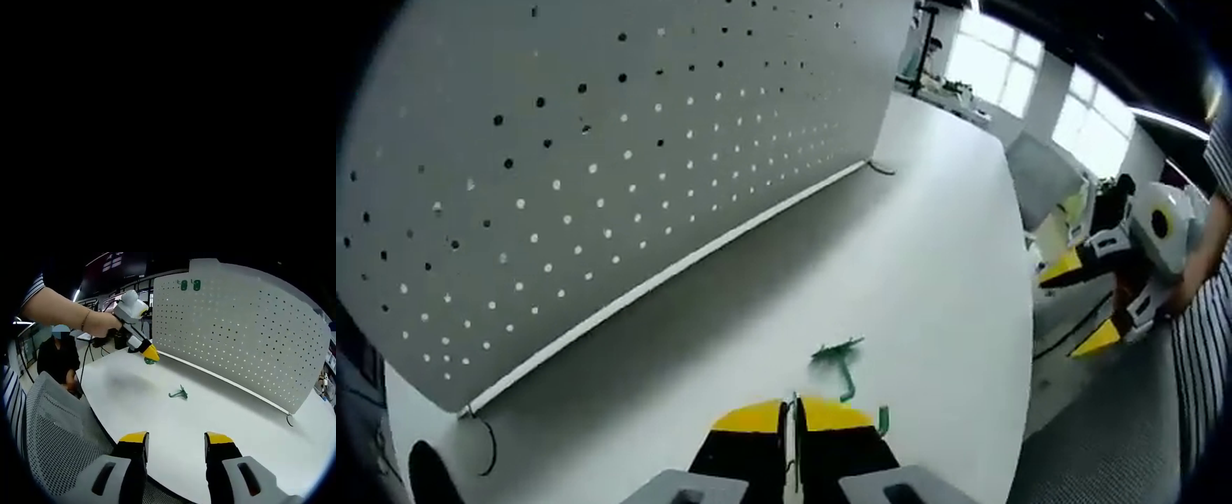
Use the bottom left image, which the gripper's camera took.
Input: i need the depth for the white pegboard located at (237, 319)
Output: approximately 25.4 cm
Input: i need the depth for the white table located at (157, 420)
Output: approximately 23.8 cm
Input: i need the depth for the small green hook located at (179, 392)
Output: approximately 30.9 cm
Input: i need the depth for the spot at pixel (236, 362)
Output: approximately 32.0 cm
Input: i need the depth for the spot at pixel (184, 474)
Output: approximately 14.2 cm
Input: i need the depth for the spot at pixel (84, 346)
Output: approximately 257.4 cm
